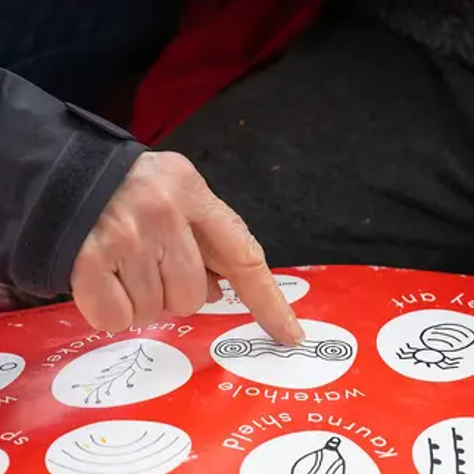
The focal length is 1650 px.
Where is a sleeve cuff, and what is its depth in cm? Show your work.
Position in the image: (71, 203)
Edge pixels: (28, 292), (111, 124)
Apparent size = √((111 - 28)² + (292 - 124)²) = 187 px
True size ≈ 10.6 cm
Distance = focal length × true size / apparent size = 1650 × 10.6 / 187 = 93.5 cm
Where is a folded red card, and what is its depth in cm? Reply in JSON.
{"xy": [228, 414], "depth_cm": 99.6}
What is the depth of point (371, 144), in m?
1.210
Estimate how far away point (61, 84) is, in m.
1.310
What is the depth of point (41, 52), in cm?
128.8
